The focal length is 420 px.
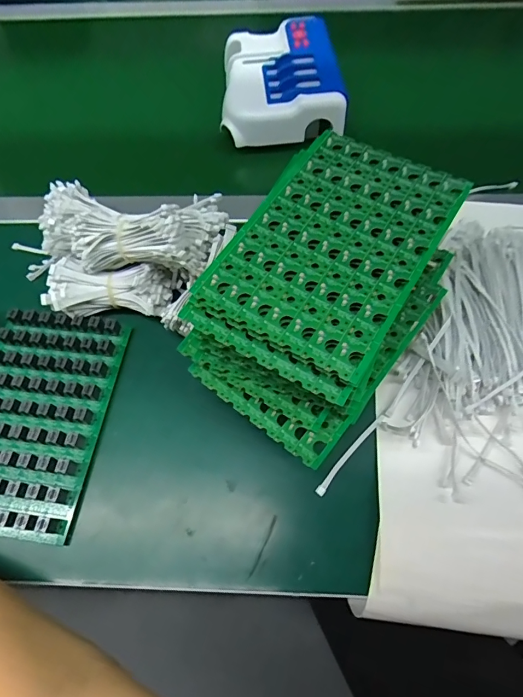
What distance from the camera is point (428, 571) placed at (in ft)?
0.970

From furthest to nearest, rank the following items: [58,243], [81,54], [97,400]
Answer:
[81,54]
[58,243]
[97,400]

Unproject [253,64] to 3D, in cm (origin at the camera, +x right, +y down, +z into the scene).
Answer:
(-1.1, -36.6, 53.7)

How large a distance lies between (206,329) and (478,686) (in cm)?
48.1

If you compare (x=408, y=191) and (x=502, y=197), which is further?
(x=502, y=197)

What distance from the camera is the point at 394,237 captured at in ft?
0.935

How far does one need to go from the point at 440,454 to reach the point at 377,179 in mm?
219

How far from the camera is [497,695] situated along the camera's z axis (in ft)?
1.414

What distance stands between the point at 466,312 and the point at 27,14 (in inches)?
40.37

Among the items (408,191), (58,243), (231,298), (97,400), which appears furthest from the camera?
(58,243)

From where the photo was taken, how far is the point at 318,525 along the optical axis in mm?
315

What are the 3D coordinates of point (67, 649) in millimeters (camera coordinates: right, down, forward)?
(-111, 172, 238)

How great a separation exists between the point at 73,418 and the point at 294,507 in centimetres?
19.6

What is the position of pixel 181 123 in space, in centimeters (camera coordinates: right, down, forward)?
(-19.2, -54.2, 100.5)

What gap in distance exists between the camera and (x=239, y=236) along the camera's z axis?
0.292 m

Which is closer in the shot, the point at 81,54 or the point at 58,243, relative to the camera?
the point at 58,243

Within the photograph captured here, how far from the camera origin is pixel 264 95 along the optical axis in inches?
19.13

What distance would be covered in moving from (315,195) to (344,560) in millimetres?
269

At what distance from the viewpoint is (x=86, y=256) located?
37.0 cm

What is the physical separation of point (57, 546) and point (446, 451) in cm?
31.2

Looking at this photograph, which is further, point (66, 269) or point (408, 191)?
point (66, 269)

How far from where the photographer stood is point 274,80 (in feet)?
1.661

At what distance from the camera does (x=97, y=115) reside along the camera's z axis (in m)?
1.022
